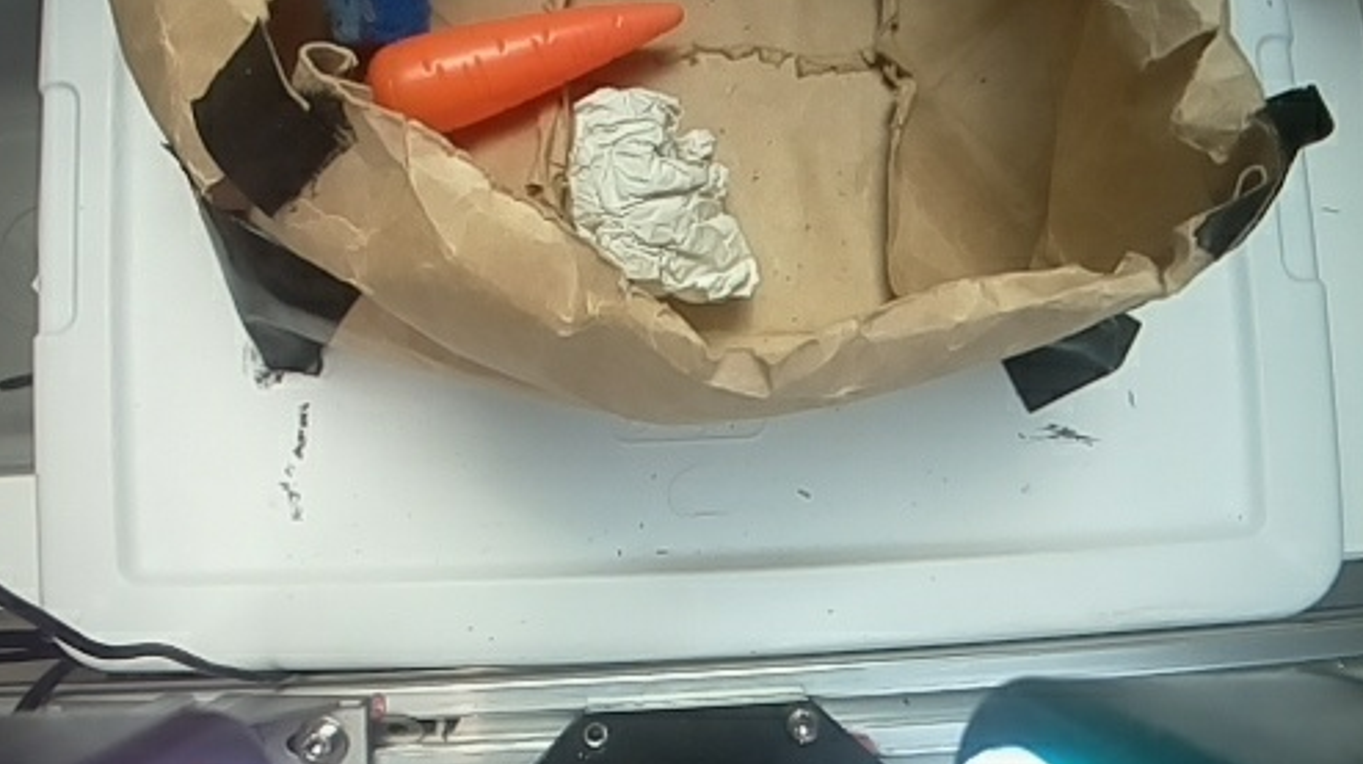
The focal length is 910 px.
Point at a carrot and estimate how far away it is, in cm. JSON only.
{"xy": [522, 56], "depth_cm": 26.1}
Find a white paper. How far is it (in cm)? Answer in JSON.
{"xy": [660, 191], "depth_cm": 23.7}
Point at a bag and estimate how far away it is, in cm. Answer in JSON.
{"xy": [853, 340], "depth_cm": 15.2}
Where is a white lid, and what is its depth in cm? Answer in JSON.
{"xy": [688, 514], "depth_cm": 27.6}
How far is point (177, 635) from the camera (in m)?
0.277
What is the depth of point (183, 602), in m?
0.278
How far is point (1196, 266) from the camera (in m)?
0.153
